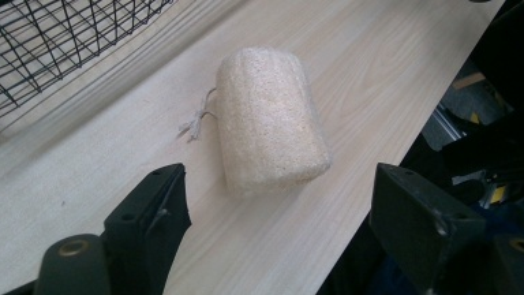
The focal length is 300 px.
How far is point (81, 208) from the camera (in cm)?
16.7
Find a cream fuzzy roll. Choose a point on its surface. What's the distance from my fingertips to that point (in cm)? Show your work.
Where the fingertips would meet: at (278, 181), depth ~ 11.2 cm
Cream fuzzy roll: at (273, 146), depth ~ 15.3 cm
Ahead = object depth - fingertip depth = 15.3 - 11.2 = 4.1 cm
Right of the fingertips ~ 0.2 cm
Down from the fingertips ~ -1.5 cm
Total distance = sqrt(ahead**2 + right**2 + down**2) = sqrt(4.1**2 + 0.2**2 + (-1.5)**2) = 4.4 cm
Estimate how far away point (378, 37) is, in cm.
28.8
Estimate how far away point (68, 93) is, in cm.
17.6
